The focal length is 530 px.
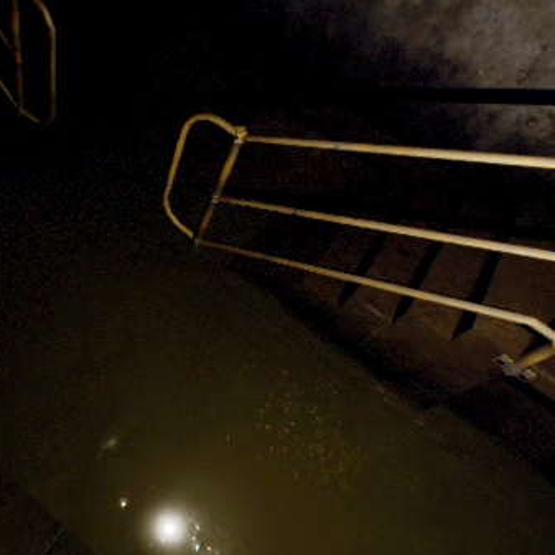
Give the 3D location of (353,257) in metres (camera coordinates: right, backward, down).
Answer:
(0.44, -3.42, -0.13)

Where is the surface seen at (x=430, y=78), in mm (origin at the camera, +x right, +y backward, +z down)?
(942, -3472, -1275)

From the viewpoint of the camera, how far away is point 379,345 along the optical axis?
321 cm

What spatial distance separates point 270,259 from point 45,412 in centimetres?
152

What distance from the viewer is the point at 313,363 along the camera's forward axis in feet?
11.5

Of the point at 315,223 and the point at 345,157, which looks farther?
the point at 345,157

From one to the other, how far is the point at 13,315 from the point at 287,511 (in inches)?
74.5

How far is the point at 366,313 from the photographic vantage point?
3.08m

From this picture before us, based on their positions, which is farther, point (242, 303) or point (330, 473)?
point (242, 303)

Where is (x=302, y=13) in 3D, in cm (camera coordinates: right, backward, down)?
(15, -354, -180)

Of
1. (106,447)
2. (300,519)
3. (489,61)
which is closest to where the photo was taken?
(106,447)

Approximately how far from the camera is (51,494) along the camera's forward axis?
2595 mm

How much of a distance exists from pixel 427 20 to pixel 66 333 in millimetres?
2848

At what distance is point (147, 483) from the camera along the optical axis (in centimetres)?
280

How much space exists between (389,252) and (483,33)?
1353 millimetres

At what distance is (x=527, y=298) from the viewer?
9.87 ft

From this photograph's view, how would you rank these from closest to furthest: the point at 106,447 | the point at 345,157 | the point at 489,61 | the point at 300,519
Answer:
the point at 106,447 < the point at 300,519 < the point at 489,61 < the point at 345,157

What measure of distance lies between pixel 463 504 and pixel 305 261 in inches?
65.8

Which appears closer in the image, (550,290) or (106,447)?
(106,447)

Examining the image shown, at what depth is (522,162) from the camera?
2.05 metres

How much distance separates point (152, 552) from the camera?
8.72 feet

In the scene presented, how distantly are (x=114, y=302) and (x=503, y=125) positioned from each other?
104 inches

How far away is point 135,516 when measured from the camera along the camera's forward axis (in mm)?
2702
